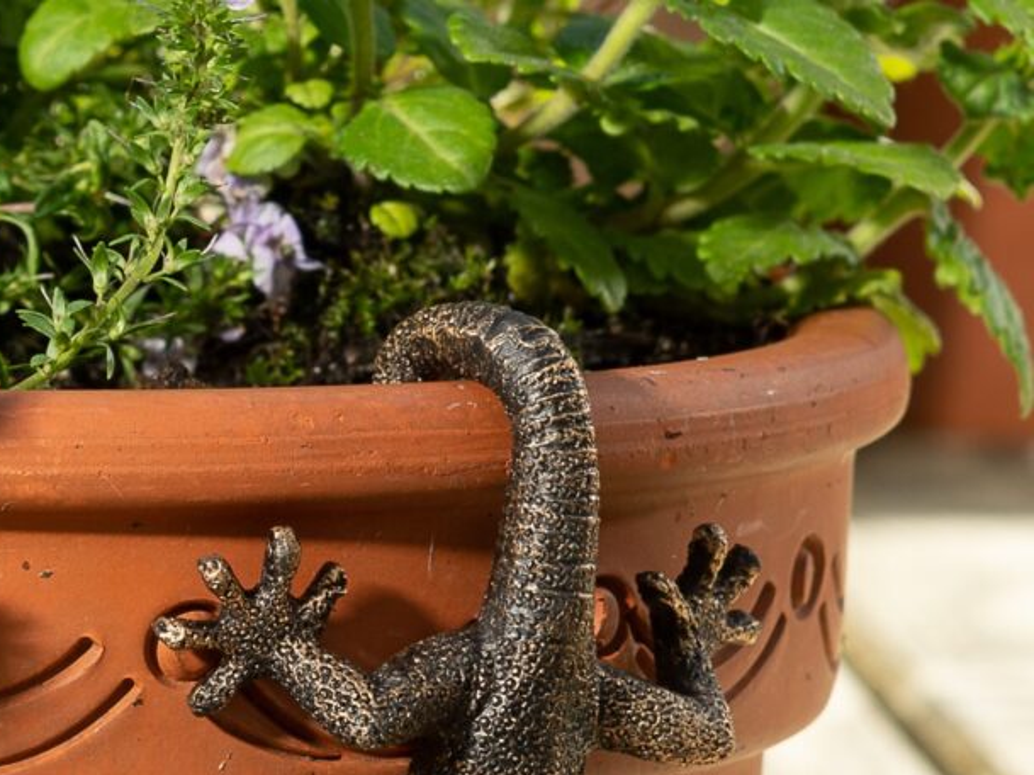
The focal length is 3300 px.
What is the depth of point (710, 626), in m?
0.554
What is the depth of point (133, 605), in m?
0.508
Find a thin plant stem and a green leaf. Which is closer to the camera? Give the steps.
Thin plant stem: at (128, 279), depth ≈ 52.7 cm
Green leaf: at (880, 164), depth ≈ 59.2 cm
Depths: 52.7 < 59.2
Answer: thin plant stem
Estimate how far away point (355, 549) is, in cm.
51.4
